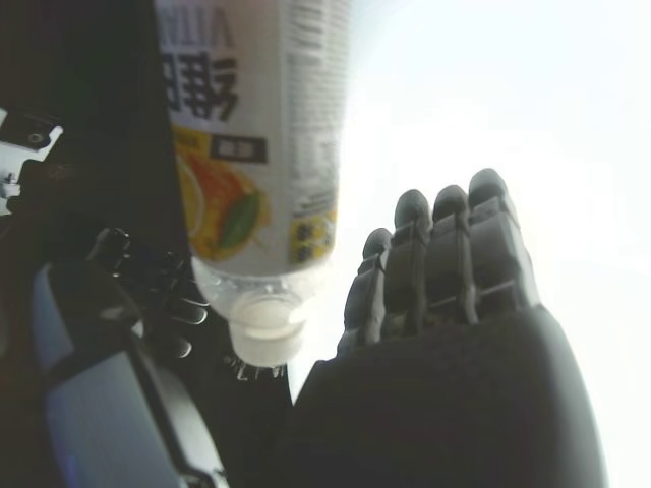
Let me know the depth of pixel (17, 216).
Depth: 25.2cm.
